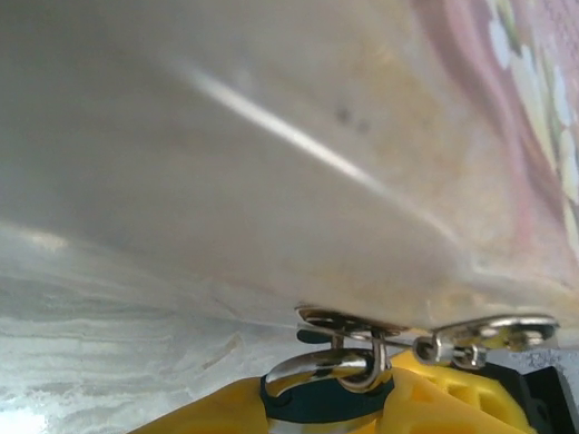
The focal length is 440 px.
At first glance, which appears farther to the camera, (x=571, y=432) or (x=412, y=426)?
(x=571, y=432)

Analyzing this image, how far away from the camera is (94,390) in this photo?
15.0 cm

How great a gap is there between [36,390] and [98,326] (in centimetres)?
2.5

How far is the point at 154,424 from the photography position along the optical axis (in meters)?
0.069

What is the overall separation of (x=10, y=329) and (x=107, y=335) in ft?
0.103

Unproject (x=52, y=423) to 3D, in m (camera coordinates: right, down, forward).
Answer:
(-0.076, 0.066, 0.140)

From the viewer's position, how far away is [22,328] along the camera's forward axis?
132 mm

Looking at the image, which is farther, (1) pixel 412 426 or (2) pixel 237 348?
(2) pixel 237 348

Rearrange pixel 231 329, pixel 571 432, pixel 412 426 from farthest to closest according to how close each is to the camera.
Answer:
pixel 231 329 > pixel 571 432 > pixel 412 426

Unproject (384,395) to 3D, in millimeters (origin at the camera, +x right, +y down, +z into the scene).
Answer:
(18, 33, 78)

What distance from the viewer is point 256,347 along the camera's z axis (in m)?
0.219

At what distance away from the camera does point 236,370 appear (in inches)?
8.21

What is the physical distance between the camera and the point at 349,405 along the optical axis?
74mm

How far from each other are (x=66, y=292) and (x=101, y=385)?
37mm

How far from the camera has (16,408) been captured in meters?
0.131

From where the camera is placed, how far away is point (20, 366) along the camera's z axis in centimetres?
13.2

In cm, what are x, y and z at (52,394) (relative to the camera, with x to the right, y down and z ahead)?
(-7.5, 5.6, 14.0)

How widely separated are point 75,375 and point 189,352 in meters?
0.049

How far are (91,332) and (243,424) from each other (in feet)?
0.325

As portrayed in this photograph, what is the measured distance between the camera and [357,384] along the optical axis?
0.259 feet

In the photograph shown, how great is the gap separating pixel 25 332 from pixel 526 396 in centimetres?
15.6

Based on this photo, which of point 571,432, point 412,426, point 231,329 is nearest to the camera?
point 412,426
